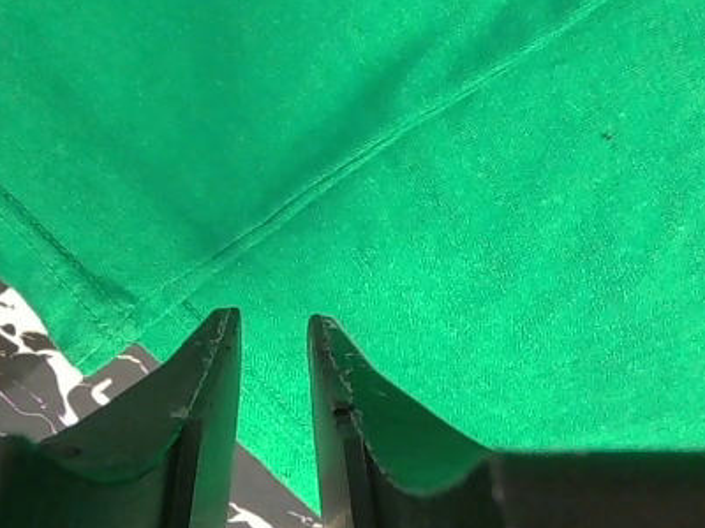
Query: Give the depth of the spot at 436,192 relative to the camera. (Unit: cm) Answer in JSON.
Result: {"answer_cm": 16.0}
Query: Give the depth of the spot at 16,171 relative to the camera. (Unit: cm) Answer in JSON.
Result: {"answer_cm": 15.4}
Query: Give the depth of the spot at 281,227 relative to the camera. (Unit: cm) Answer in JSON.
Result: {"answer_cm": 16.6}
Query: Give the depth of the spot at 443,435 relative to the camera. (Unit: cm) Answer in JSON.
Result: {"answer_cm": 8.4}
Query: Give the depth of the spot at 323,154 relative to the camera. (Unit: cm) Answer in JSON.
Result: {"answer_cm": 15.2}
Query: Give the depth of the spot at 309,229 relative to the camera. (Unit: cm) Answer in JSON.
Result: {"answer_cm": 16.6}
